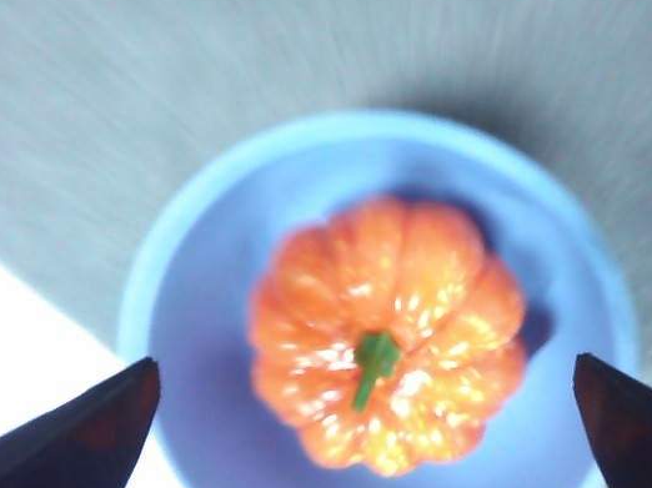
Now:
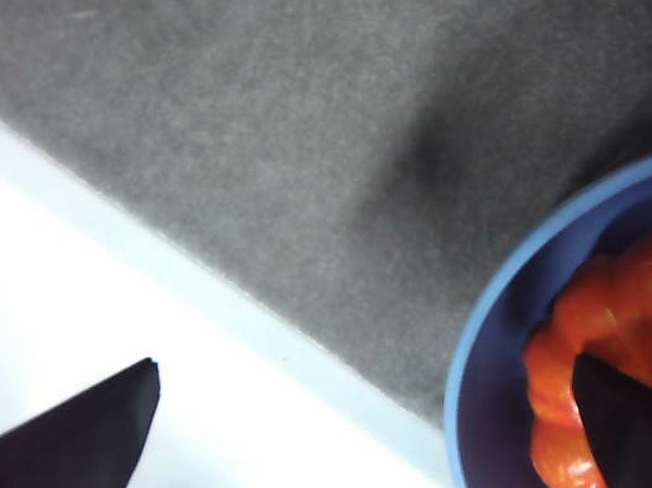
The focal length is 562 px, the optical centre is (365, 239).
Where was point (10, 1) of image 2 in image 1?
out of view
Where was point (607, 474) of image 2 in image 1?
on the gripper
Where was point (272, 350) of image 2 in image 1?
[37, 332]
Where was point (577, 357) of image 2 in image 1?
on the gripper
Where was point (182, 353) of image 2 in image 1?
out of view
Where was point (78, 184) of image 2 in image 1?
out of view
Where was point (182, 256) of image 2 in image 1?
out of view
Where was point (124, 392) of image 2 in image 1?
on the gripper
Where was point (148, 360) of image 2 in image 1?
on the gripper
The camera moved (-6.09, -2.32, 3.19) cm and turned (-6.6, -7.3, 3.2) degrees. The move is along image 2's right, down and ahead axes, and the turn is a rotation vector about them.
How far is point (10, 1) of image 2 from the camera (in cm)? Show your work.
Same point in image 1: out of view, so can't triangulate
Depth by eye ≈ 17.8 cm
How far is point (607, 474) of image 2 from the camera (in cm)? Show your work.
Same point in image 1: it moves with the camera, so can't triangulate
Depth by eye ≈ 10.9 cm
